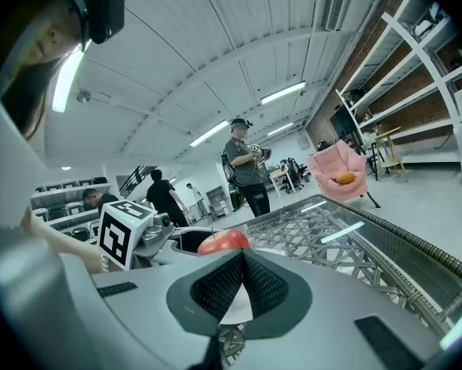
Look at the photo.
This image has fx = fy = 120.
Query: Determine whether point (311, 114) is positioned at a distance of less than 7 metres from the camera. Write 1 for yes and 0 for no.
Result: 1
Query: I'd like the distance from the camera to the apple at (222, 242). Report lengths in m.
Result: 0.15
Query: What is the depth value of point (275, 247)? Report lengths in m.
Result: 0.24
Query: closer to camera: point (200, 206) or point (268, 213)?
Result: point (268, 213)
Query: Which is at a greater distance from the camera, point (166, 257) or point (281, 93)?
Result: point (281, 93)
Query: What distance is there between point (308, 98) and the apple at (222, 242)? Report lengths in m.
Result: 5.53
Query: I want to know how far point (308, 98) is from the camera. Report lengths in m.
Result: 3.43
